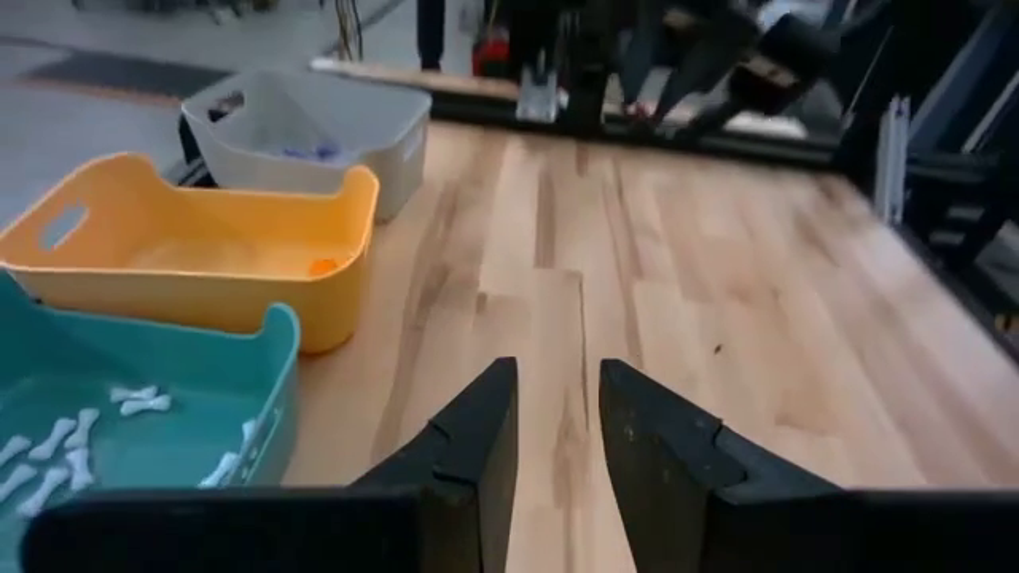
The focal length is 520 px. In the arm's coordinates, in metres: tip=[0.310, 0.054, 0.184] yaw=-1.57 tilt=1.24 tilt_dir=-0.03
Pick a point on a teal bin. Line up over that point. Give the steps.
Teal bin: pixel (75, 355)
Where the gripper would land: below the picture
Error right in the picture ≈ -0.258 m
Error up in the picture ≈ 0.139 m
Picture right, in the arm's axes = (cos(yaw), sin(yaw)) = (cos(-1.57), sin(-1.57)) = (0.001, -1.000)
Picture up, in the arm's axes = (-sin(yaw), cos(yaw)) = (1.000, 0.001)
Move = error right × picture right + error up × picture up = -0.258 × (0.001, -1.000) + 0.139 × (1.000, 0.001) = (0.139, 0.258) m
Target = tip + move = (0.310, 0.054) + (0.139, 0.258) = (0.449, 0.312) m
Distance to move = √(0.139² + 0.258²) = 0.293 m
Lined up before moving (within 0.02 m)? 0.293 ≥ 0.02, so no
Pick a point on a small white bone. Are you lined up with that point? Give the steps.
Small white bone: pixel (75, 440)
Where the gripper would land: below the picture
Error right in the picture ≈ -0.235 m
Error up in the picture ≈ 0.092 m
Picture right, in the arm's axes = (cos(yaw), sin(yaw)) = (cos(-1.57), sin(-1.57)) = (0.001, -1.000)
Picture up, in the arm's axes = (-sin(yaw), cos(yaw)) = (1.000, 0.001)
Move = error right × picture right + error up × picture up = -0.235 × (0.001, -1.000) + 0.092 × (1.000, 0.001) = (0.092, 0.235) m
Target = tip + move = (0.310, 0.054) + (0.092, 0.235) = (0.402, 0.289) m
Distance to move = √(0.092² + 0.235²) = 0.252 m
Lined up (within 0.02 m)? 0.252 ≥ 0.02, so no
